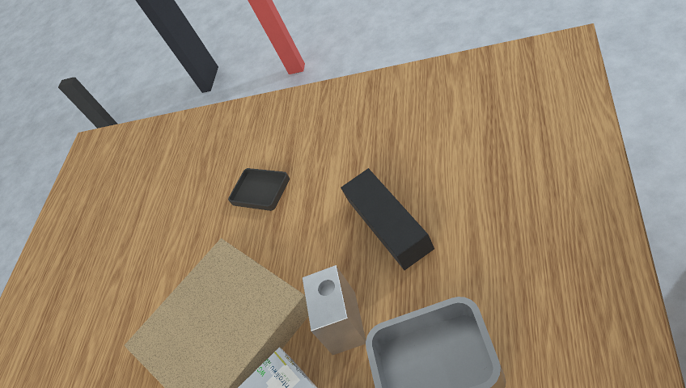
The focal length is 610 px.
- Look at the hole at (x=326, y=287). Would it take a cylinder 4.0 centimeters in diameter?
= no
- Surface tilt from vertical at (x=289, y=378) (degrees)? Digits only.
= 90
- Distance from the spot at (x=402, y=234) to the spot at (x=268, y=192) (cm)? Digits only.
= 23.2
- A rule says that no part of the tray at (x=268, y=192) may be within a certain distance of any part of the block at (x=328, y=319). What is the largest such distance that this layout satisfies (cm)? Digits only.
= 16.9
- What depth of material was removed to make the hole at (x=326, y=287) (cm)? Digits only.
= 0.8
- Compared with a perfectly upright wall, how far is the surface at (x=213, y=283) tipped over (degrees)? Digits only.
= 90
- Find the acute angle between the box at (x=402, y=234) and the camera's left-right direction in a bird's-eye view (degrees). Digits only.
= 60
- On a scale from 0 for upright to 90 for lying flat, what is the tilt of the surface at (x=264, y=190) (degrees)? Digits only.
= 90
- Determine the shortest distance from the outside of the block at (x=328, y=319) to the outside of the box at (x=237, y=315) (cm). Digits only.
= 0.9
